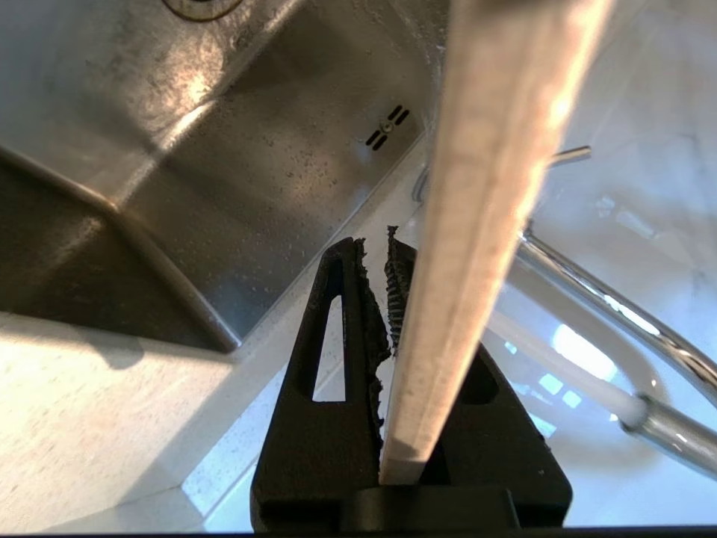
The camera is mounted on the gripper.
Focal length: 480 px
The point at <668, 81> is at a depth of 0.516 m.
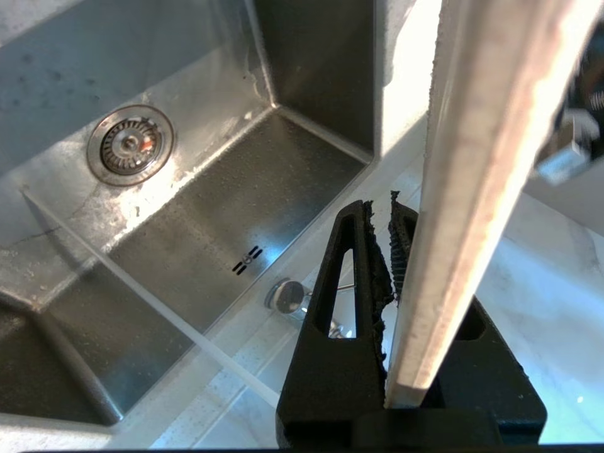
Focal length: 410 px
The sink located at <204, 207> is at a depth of 0.629 m.
